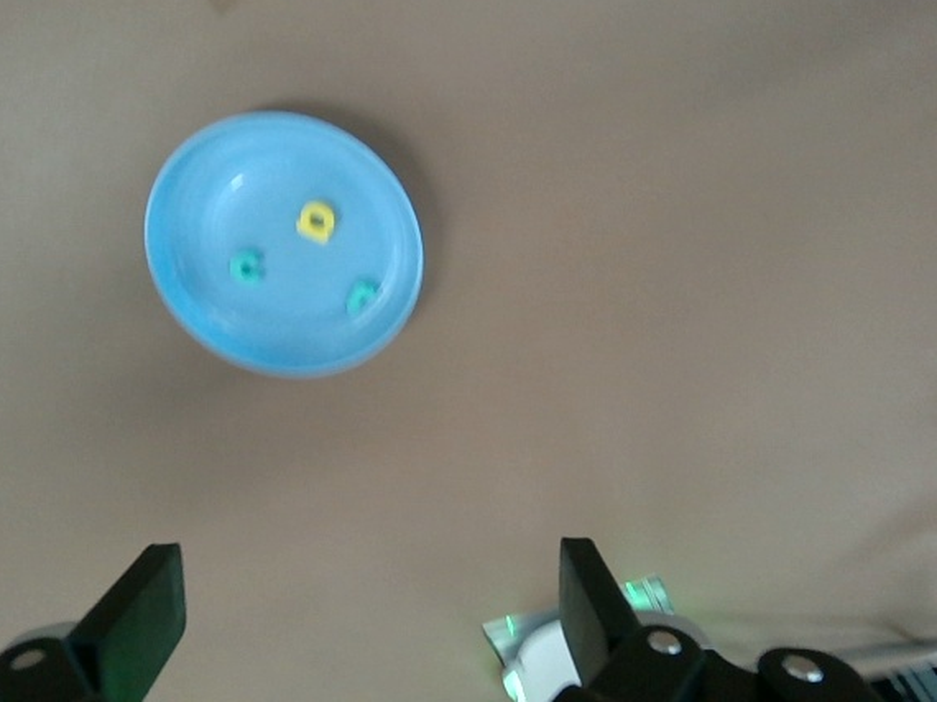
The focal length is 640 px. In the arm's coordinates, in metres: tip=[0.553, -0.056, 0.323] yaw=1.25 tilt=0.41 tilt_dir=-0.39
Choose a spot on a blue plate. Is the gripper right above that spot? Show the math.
Blue plate: pixel (285, 237)
Where the gripper would land: (412, 182)
Offset right in the picture ≈ -0.094 m
Offset up in the picture ≈ -0.038 m
Picture right, in the arm's axes = (cos(yaw), sin(yaw)) = (cos(1.25), sin(1.25)) = (0.315, 0.949)
Picture up, in the arm's axes = (-sin(yaw), cos(yaw)) = (-0.949, 0.315)
Move = offset right · picture right + offset up · picture up = -0.094 · (0.315, 0.949) + (-0.038) · (-0.949, 0.315) = (0.006, -0.101) m
Target = tip + move = (0.553, -0.056) + (0.006, -0.101) = (0.559, -0.157) m
Length of the move = √(0.006² + (-0.101)²) = 0.101 m
Lined up (within 0.02 m)? 0.101 ≥ 0.02, so no
